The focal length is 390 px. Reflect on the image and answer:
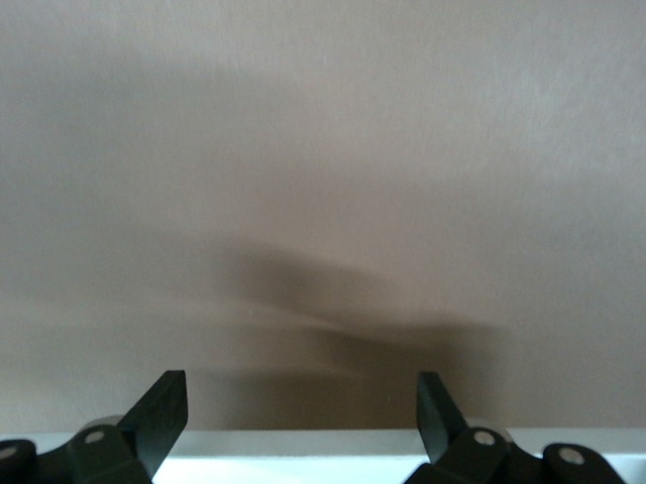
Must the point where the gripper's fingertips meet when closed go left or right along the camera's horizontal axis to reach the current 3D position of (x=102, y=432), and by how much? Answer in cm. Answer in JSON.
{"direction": "left", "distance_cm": 5.0}

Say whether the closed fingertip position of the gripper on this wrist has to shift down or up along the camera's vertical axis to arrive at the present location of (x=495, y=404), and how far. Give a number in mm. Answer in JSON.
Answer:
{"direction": "down", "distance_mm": 30}

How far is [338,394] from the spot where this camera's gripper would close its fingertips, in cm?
7.6

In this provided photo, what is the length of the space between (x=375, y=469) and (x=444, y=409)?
0.053 metres

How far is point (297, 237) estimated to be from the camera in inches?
7.91

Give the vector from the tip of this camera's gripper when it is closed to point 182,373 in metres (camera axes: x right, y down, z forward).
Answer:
(-0.044, -0.014, -0.018)

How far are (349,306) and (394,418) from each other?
0.082m

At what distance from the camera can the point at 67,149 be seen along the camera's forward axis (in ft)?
0.641

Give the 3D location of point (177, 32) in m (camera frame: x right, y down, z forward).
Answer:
(-0.066, -0.095, 0.172)

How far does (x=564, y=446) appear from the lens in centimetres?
9.9

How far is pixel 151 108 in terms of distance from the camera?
0.185 metres

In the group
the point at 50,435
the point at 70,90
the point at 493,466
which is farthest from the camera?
the point at 50,435

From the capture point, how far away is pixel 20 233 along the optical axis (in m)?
0.215

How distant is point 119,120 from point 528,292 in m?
0.221

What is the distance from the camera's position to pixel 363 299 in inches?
8.26

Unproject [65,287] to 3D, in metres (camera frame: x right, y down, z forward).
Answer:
(-0.151, 0.024, 0.225)

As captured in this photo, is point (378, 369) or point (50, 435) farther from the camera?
point (50, 435)

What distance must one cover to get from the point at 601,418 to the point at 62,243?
1.052 feet

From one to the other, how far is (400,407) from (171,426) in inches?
5.62

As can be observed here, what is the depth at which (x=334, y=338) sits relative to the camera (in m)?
0.220

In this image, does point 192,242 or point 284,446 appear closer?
point 284,446

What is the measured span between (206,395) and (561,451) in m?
0.203

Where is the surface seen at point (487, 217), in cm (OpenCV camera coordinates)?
(7.8, -1.4, 18.8)

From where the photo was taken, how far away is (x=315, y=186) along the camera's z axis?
0.191 meters

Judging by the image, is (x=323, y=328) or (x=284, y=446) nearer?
(x=284, y=446)

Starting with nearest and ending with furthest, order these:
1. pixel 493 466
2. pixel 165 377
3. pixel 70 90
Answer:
pixel 493 466, pixel 165 377, pixel 70 90

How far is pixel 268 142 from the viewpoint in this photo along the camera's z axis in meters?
0.185
